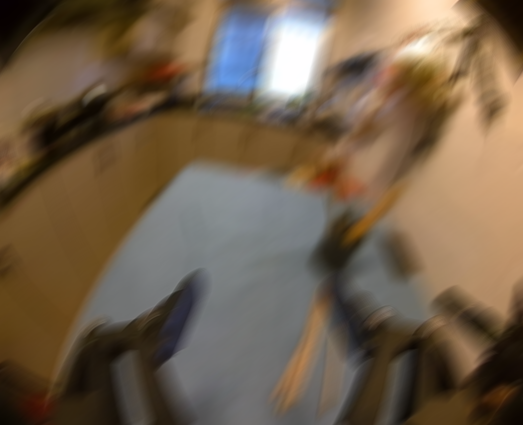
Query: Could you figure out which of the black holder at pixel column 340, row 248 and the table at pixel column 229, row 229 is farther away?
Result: I think the table.
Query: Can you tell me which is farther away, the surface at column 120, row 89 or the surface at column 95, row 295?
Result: The more distant is the surface at column 120, row 89.
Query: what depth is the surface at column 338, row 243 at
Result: Somewhere near 337 millimetres.
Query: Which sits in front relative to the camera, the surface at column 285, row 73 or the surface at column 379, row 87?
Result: The surface at column 379, row 87 sits closer.
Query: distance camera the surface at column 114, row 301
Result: 232 millimetres, roughly.
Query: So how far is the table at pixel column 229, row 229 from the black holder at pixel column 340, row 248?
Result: I'd say 226 millimetres.
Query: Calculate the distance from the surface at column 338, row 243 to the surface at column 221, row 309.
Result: That's roughly 225 millimetres.
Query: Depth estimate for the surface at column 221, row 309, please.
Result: Its depth is about 276 millimetres.
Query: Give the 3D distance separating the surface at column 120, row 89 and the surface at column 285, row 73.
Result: Just about 1582 millimetres.
